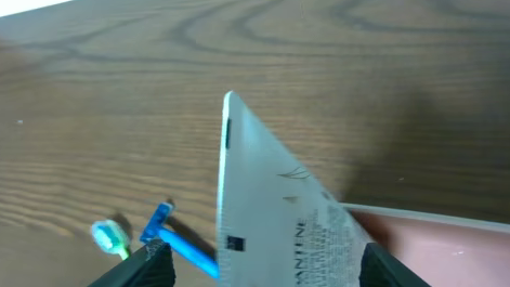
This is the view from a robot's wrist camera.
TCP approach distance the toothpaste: 0.5 cm.
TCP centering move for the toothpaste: Right: 0.9 cm / up: 0.6 cm.
